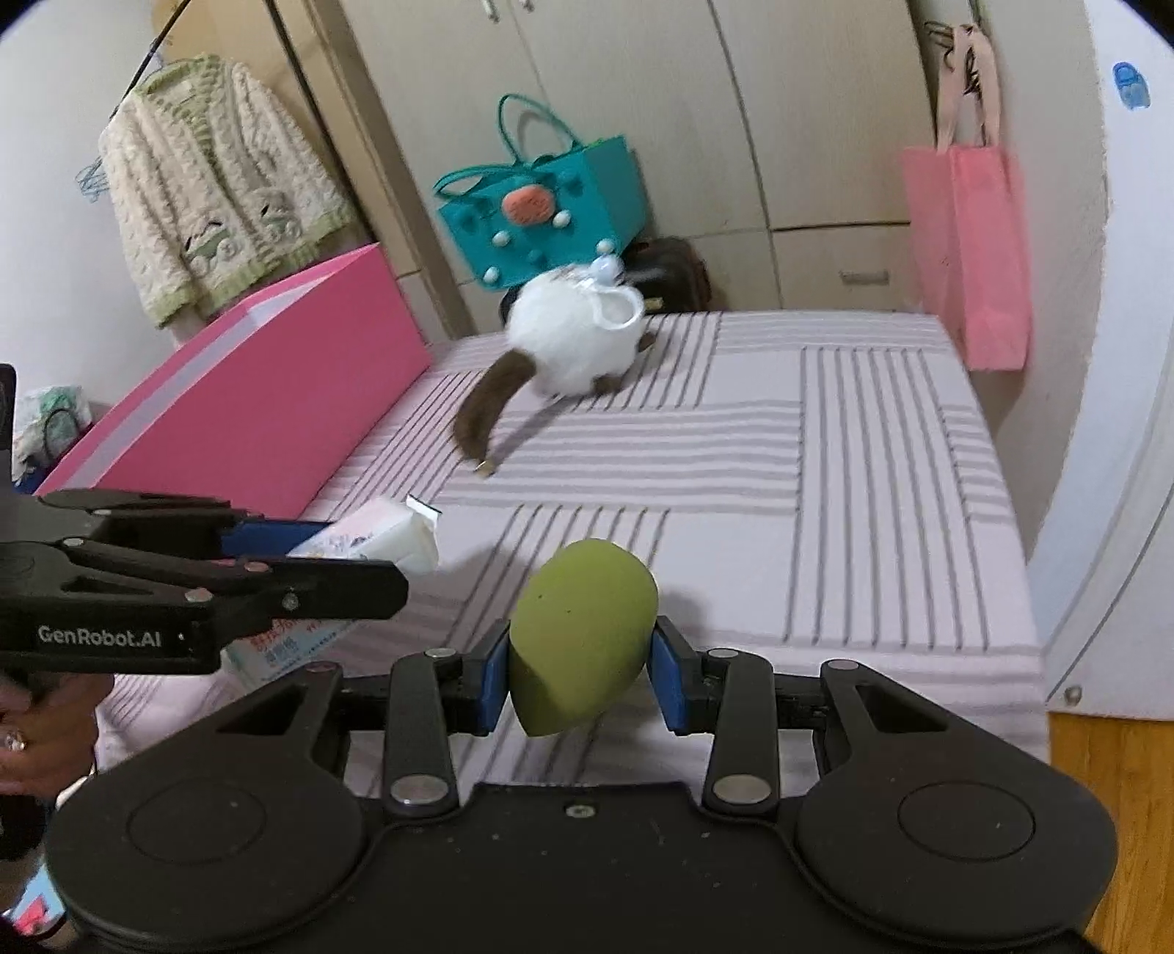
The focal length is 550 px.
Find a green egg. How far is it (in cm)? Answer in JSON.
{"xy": [580, 627], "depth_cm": 12.5}
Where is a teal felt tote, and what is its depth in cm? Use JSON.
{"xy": [527, 216], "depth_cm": 79.7}
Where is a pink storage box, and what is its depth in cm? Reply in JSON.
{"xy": [263, 405], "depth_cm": 28.1}
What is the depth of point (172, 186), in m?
0.783
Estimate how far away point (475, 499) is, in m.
0.270
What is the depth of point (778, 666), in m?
0.159
